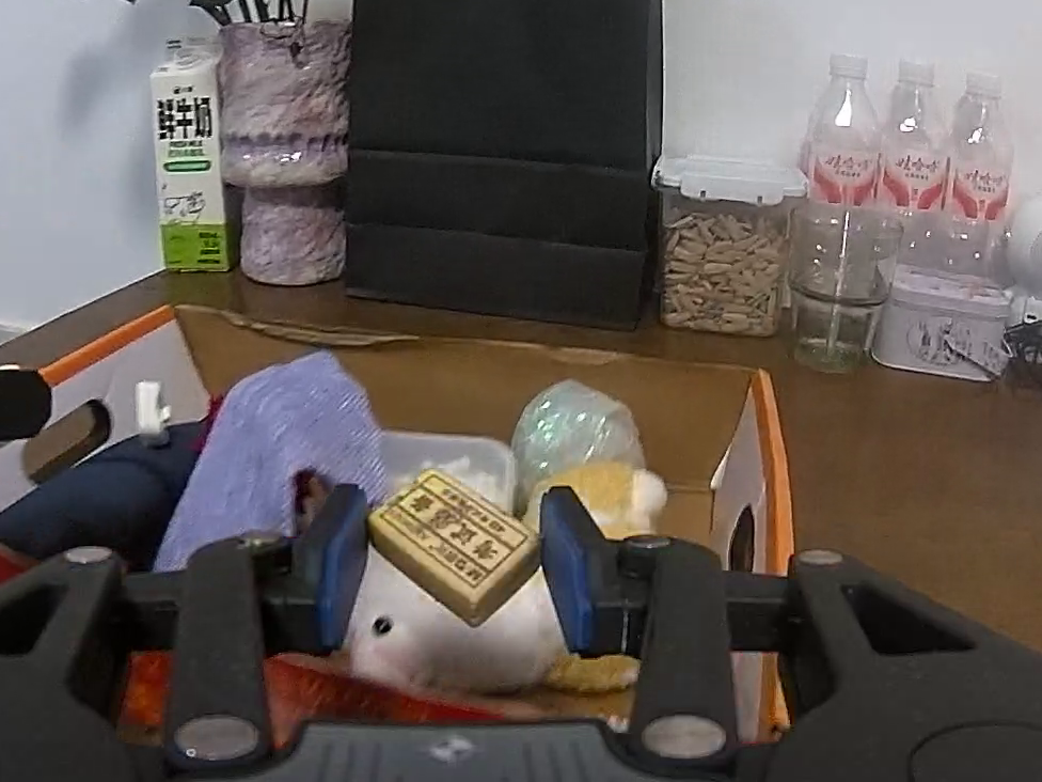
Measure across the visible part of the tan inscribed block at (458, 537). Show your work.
Physical size ≈ 2.1 cm
Endpoints: (418, 588), (488, 501)
Size in the image = sqrt((488 - 418)^2 + (588 - 501)^2) = 112 px
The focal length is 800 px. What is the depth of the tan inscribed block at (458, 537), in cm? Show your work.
Depth = focal length * physical size / size in the image = 800 * 2.1 / 112 = 15.0 cm
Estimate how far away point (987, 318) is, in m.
0.490
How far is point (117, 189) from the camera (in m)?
0.893
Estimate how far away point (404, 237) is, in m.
0.652
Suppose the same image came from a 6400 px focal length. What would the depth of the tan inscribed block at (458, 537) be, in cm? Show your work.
Depth = focal length * physical size / size in the image = 6400 * 2.1 / 112 = 120.0 cm
